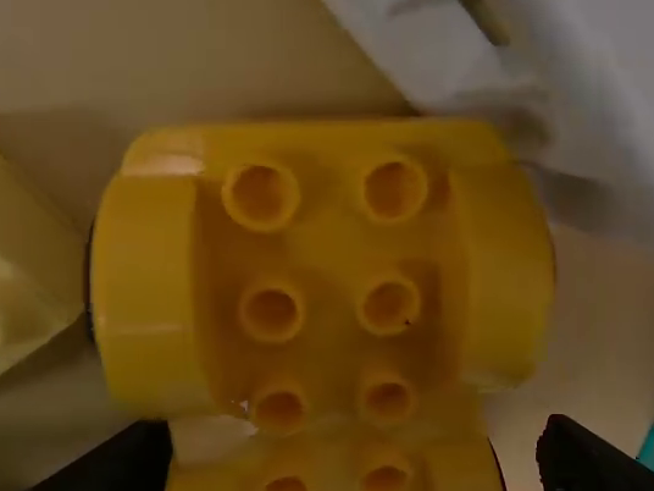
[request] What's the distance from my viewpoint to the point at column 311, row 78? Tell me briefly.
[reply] About 0.078 m.
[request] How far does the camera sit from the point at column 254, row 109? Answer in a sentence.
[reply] It's 0.079 m away.
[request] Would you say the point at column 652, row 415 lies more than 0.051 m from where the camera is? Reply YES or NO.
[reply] YES
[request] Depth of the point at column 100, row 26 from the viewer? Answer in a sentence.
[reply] It's 0.074 m away.
